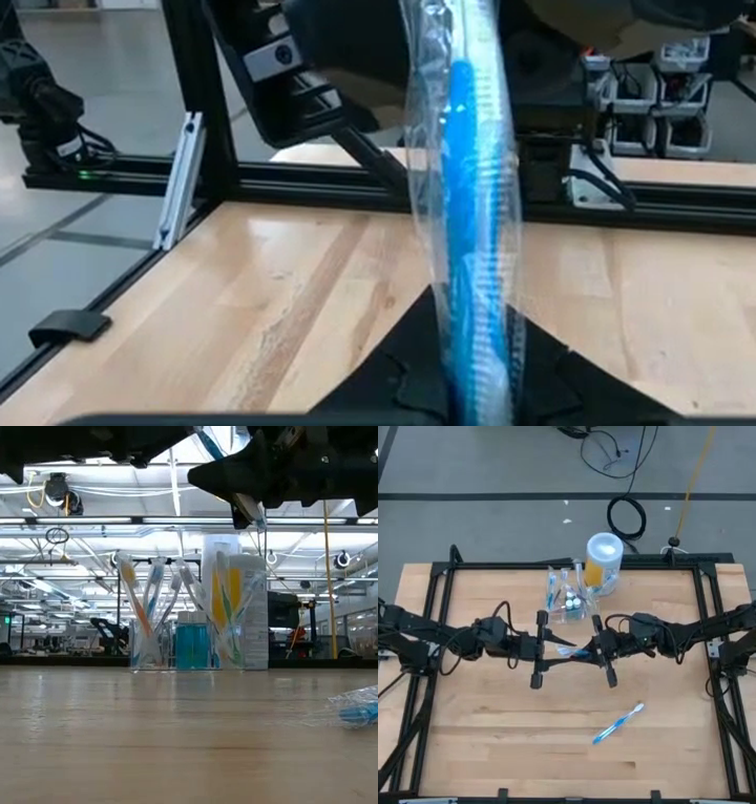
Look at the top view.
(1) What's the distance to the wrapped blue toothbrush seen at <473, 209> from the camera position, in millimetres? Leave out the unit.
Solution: 75
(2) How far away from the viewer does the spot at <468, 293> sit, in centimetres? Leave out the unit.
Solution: 7.2
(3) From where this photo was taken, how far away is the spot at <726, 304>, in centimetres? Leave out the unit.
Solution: 41.4
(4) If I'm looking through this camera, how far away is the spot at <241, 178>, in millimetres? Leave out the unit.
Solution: 641
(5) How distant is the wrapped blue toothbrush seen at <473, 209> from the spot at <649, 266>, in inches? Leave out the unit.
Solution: 17.9
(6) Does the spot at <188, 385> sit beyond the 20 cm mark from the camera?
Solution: Yes
